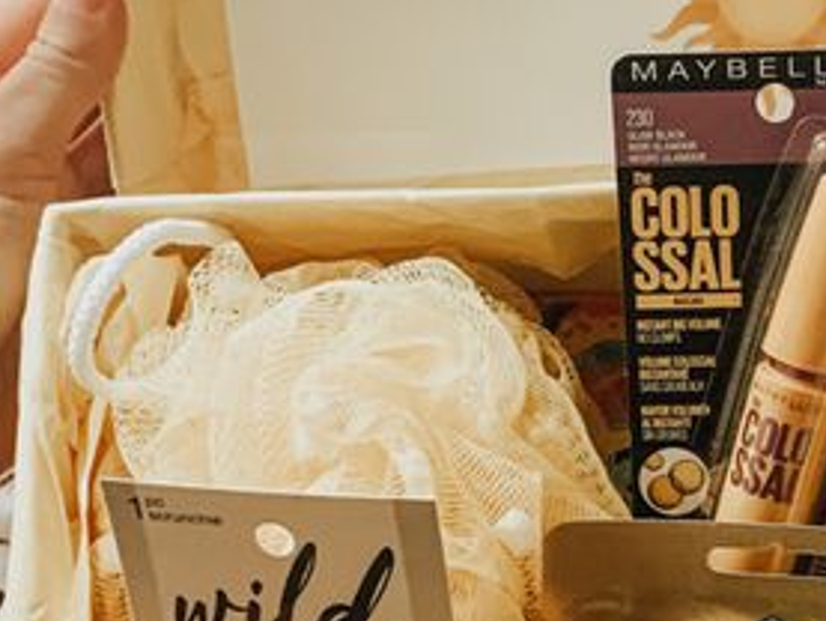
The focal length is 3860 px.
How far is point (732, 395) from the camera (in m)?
0.751
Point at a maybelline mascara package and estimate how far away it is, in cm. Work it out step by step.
Position in the image: (779, 282)
Edges: (767, 55), (797, 520)
Apparent size = sqrt((797 - 767)**2 + (520 - 55)**2) = 466 px
Real size ~ 8.9 cm
Depth = focal length * real size / apparent size = 3860 * 8.9 / 466 = 73.7 cm
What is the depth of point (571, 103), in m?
0.802
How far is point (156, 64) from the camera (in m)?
0.798
